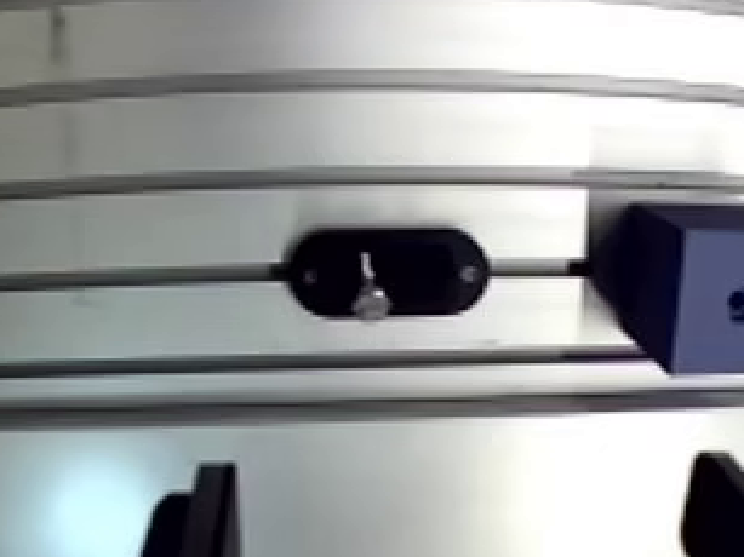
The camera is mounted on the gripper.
The distance from the camera to the bench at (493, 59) is 45 centimeters.
The length of the black holder is about 11 centimeters.
The distance separating the bolt at (372, 286) and the blue block at (679, 274) is roughly 15 centimeters.
The range from the camera to the bolt is 45 centimeters.
